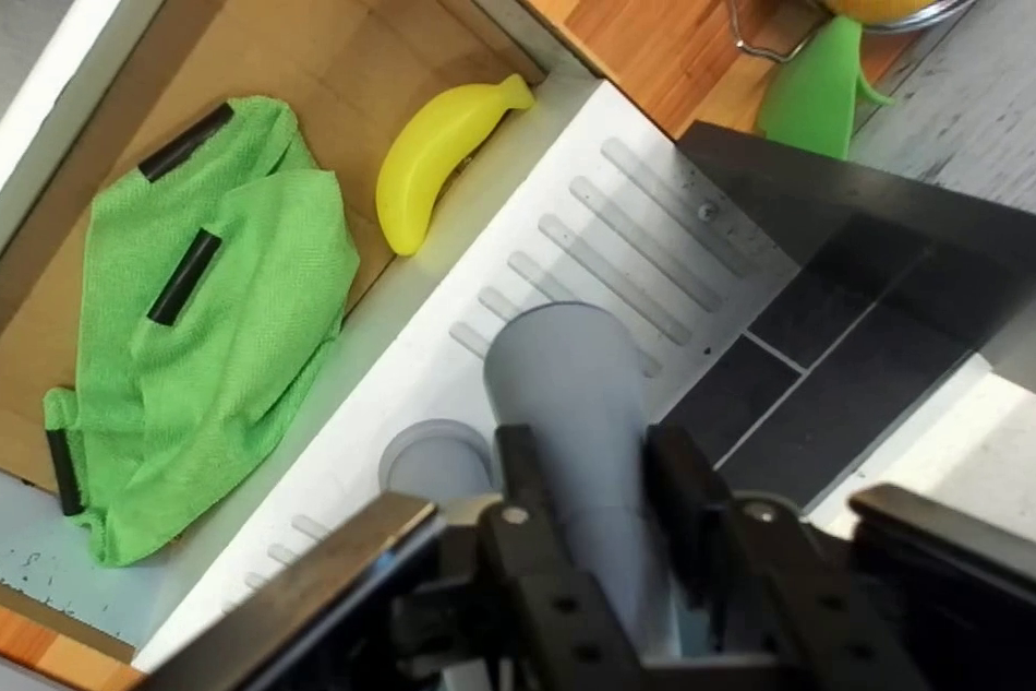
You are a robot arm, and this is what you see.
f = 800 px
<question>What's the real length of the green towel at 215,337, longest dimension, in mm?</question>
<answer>~225mm</answer>
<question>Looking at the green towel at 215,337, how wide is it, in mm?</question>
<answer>~114mm</answer>
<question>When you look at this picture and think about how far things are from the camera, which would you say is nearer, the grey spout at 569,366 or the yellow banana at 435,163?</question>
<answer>the grey spout</answer>
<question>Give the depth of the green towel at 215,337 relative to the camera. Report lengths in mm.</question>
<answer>~371mm</answer>
